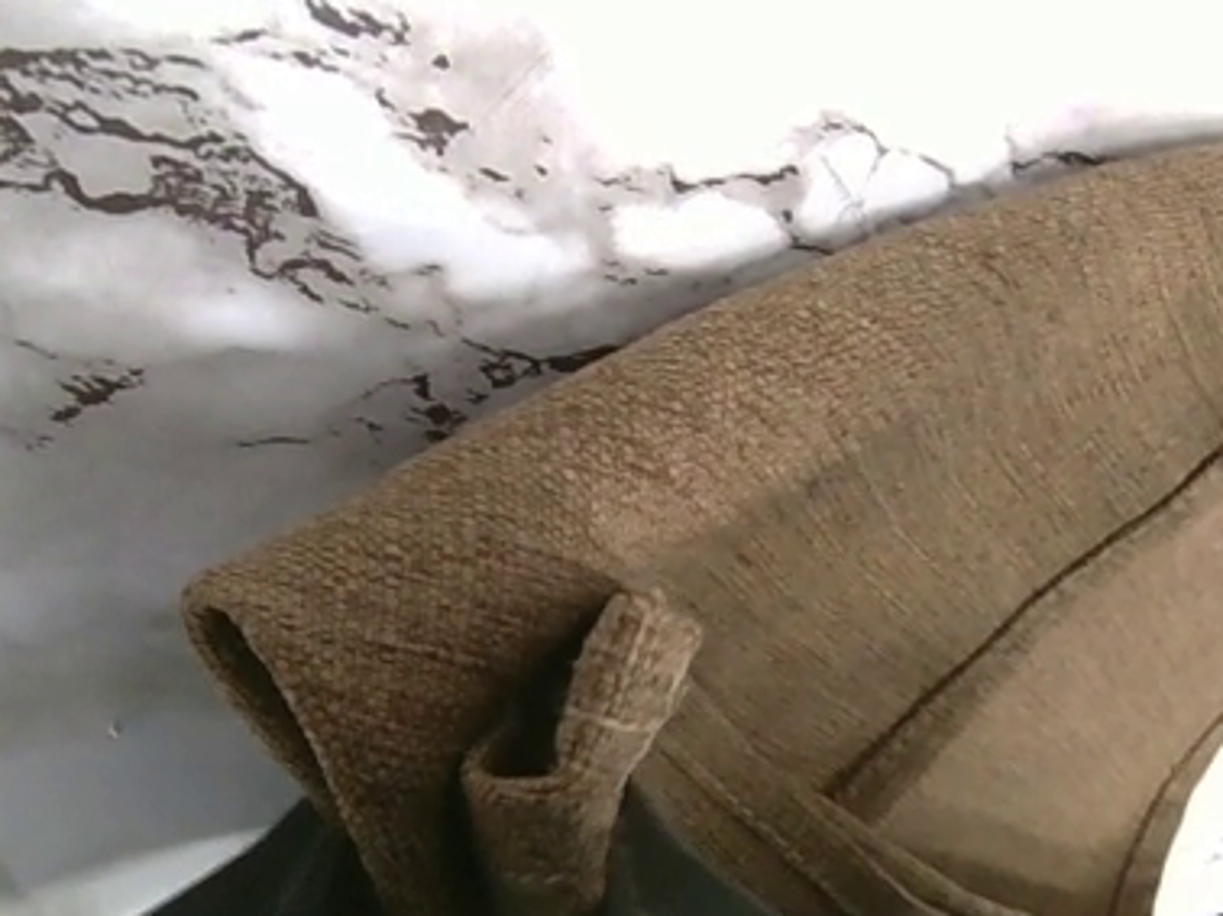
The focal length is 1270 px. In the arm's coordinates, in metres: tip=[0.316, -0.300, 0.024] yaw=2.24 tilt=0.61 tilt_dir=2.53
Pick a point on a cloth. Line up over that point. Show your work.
Cloth: pixel (910, 561)
Where the gripper would land: (443, 738)
Gap right in the picture ≈ 0.074 m
Gap up in the picture ≈ -0.001 m
Picture right, in the arm's axes = (cos(yaw), sin(yaw)) = (cos(2.24), sin(2.24)) = (-0.620, 0.784)
Picture up, in the arm's axes = (-sin(yaw), cos(yaw)) = (-0.784, -0.620)
Move = gap right × picture right + gap up × picture up = 0.074 × (-0.620, 0.784) + (-0.001) × (-0.784, -0.620) = (-0.045, 0.059) m
Goal = tip + move = (0.316, -0.300) + (-0.045, 0.059) = (0.271, -0.241) m
Distance to move = √((-0.045)² + 0.059²) = 0.074 m
Already lined up (within 0.02 m)? 0.074 ≥ 0.02, so no
